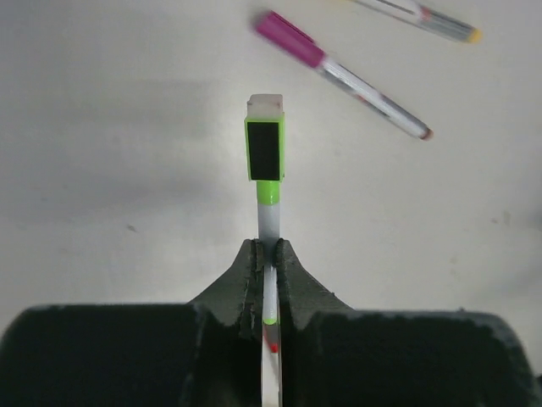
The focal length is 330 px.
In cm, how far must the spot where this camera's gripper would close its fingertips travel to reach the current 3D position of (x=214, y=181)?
6.5

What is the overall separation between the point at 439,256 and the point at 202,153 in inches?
8.75

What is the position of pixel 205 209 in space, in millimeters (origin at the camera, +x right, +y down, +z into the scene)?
(-39, 2, 197)

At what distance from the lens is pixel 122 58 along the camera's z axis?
0.160m

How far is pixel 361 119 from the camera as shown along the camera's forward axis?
0.718 ft

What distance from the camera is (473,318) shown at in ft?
0.109

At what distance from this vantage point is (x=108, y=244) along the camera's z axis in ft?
0.596

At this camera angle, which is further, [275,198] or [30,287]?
[30,287]

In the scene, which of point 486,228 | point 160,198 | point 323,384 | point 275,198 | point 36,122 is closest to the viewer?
point 323,384

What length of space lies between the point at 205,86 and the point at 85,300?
0.447 feet

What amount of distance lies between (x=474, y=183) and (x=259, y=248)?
9.23 inches

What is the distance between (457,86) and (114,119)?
0.764ft

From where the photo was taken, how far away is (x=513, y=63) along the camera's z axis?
0.838ft

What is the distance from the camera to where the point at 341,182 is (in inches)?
8.95

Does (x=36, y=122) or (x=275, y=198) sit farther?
(x=36, y=122)

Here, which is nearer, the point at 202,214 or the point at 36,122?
the point at 36,122

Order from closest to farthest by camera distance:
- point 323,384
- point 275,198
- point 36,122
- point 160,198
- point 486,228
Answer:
point 323,384 → point 275,198 → point 36,122 → point 160,198 → point 486,228

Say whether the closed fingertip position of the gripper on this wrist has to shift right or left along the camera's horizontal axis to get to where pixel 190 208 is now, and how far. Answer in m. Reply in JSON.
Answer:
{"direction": "left", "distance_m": 0.047}

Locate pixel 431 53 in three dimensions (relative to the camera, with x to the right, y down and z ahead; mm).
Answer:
(110, -105, 225)

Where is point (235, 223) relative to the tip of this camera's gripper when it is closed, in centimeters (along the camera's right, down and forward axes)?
(-2.3, -0.8, 5.7)

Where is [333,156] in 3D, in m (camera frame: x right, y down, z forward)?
(0.041, -0.033, 0.219)

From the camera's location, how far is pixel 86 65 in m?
0.155

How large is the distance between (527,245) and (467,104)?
18.0 centimetres

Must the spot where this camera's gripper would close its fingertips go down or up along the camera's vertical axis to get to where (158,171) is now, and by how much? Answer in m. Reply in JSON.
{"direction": "up", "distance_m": 0.037}

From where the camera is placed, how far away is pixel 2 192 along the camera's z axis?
157 millimetres

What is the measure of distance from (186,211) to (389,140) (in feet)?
0.481

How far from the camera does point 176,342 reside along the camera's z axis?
0.032 meters
